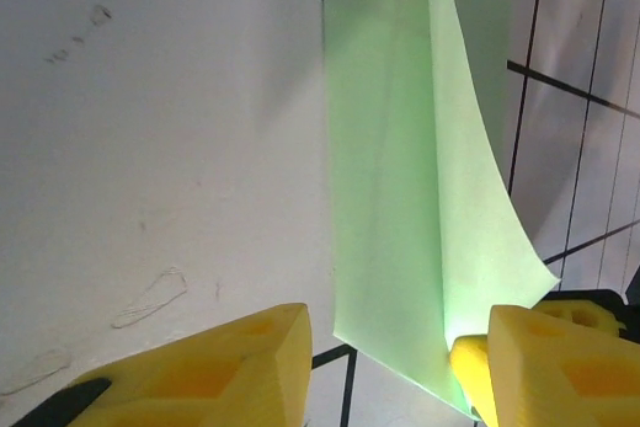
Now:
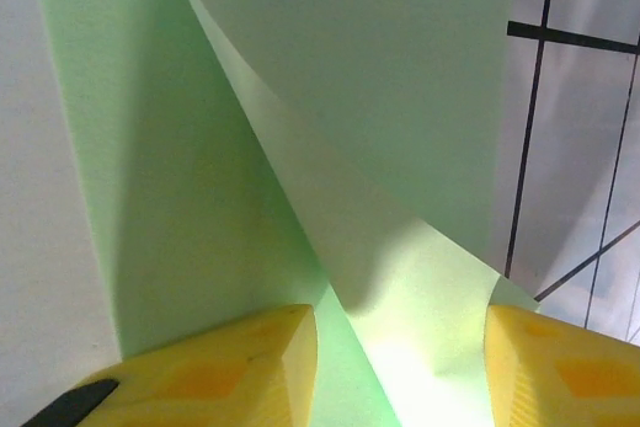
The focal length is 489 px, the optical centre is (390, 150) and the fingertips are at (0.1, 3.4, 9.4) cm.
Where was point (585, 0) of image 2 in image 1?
[552, 55]
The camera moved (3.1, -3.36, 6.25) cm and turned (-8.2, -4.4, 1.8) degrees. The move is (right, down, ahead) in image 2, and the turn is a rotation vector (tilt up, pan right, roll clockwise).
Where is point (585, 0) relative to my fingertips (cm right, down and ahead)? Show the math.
In image 1: (552, 55)
Lens distortion: small
With the camera's turn undone = (552, 55) rotated by (8.2, 4.4, -1.8) degrees = (598, -30)
Parallax in y = -30 - 0 = -30 px
Pixels from centre = -30 - 150 = -180 px
Depth = (focal length * move down - pixels from centre * move ahead) / parallax = (489 * (-3.36) - (-180) * 6.25) / (-30) = (-1643.04 - (-1125)) / (-30) = -518.04 / (-30) = 17.3 cm
Right of the camera = (x - centre x) * depth / focal length = (585 - 390) * 17.3 / 489 = 6.9 cm
Down from the camera = (y - centre y) * depth / focal length = (0 - 150) * 17.3 / 489 = -5.3 cm
Offset = (right, down, depth) - fingertips = (6.9, -5.3, 17.3) - (0.1, 3.4, 9.4) = (6.8, -8.7, 7.9) cm
If I closed now, would that point be between the fingertips? no
